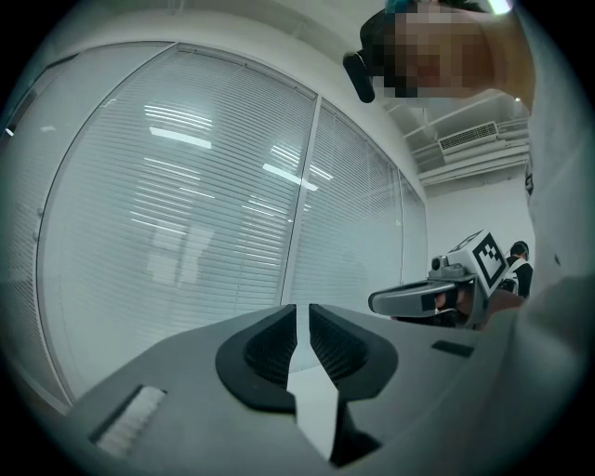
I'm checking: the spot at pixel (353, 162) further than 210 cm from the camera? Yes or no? No
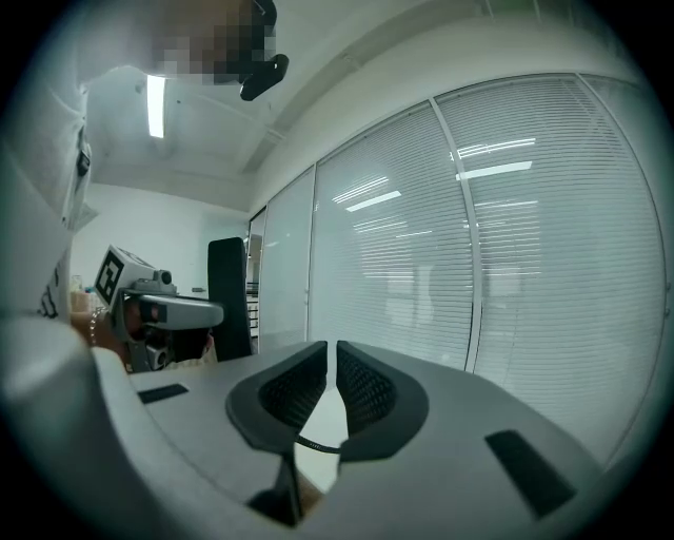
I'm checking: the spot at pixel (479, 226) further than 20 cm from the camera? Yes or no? Yes
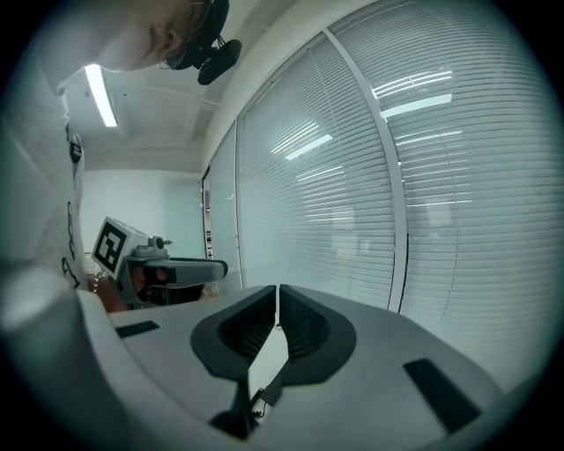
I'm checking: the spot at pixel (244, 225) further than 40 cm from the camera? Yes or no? Yes
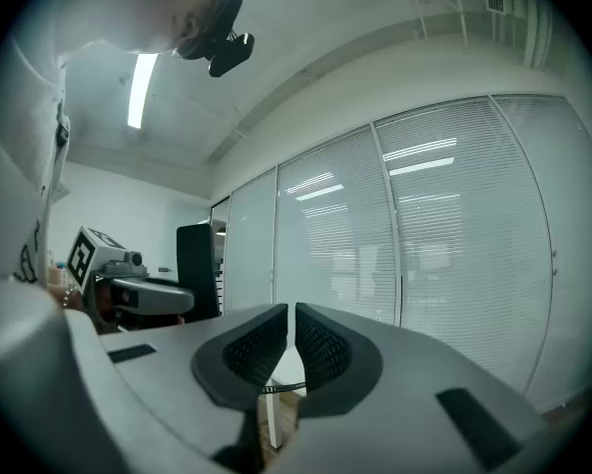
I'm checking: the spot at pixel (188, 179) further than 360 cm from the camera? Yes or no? No
